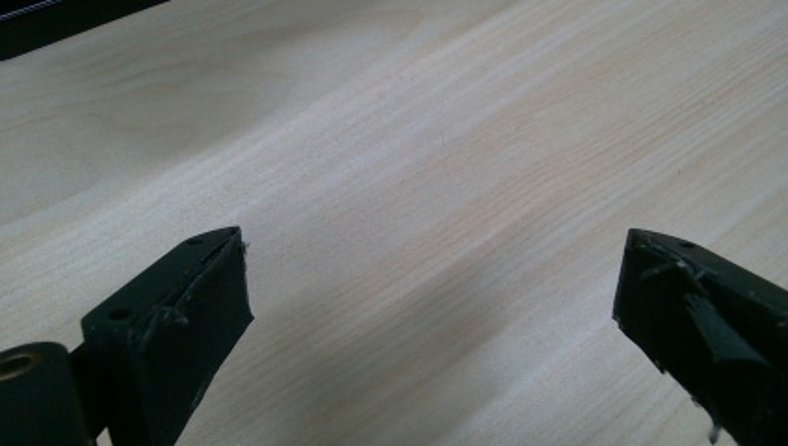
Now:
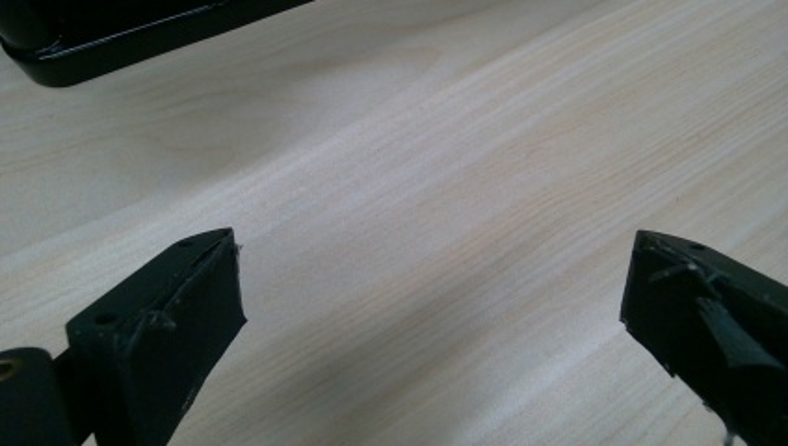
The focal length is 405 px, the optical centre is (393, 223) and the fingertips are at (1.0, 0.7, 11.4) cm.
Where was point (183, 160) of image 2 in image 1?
[137, 141]
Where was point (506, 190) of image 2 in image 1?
[494, 166]
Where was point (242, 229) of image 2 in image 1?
[205, 216]
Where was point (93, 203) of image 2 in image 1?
[38, 191]
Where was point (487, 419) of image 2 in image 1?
[475, 411]
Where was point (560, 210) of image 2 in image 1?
[553, 187]
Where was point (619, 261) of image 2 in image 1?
[616, 240]
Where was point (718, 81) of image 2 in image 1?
[726, 41]
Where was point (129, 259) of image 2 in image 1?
[81, 252]
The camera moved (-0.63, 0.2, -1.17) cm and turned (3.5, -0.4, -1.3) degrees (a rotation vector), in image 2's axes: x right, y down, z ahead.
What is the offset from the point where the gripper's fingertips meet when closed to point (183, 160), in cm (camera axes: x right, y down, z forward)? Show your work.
In image 1: (137, 141)
Lens distortion: small
With the camera's turn undone = (137, 141) rotated by (-3.5, 0.4, 1.3) degrees = (145, 161)
Disparity in x = 145 − 183 = -38 px
Pixels from centre = 145 − 393 = -248 px
Depth = (focal length × move right − pixels from centre × move ahead) / disparity = (405 × (-0.63) − (-248) × (-1.17)) / (-38) = (-255.15 − 290.16) / (-38) = -545.31 / (-38) = 14.4 cm
Right of the camera = (x − centre x) × depth / focal length = (183 − 393) × 14.4 / 405 = -7.5 cm
Down from the camera = (y − centre y) × depth / focal length = (160 − 223) × 14.4 / 405 = -2.2 cm
Offset = (right, down, depth) − fingertips = (-7.5, -2.2, 14.4) − (1.0, 0.7, 11.4) = (-8.5, -2.9, 3.0) cm
If I closed now, would that point be between the fingertips? no
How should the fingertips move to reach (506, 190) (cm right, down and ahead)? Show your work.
In image 1: (494, 166)
Lens distortion: small
With the camera's turn undone = (494, 166) rotated by (-3.5, 0.4, 1.3) degrees = (497, 193)
Disparity in x = 497 − 506 = -9 px, too small to triangulate
Depth by eye ≈ 15.8 cm
Right of the camera = (x − centre x) × depth / focal length = (506 − 393) × 15.8 / 405 = 4.4 cm
Down from the camera = (y − centre y) × depth / focal length = (190 − 223) × 15.8 / 405 = -1.3 cm
Offset = (right, down, depth) − fingertips = (4.4, -1.3, 15.8) − (1.0, 0.7, 11.4) = (3.4, -2.0, 4.4) cm
If I closed now, would that point be between the fingertips? no
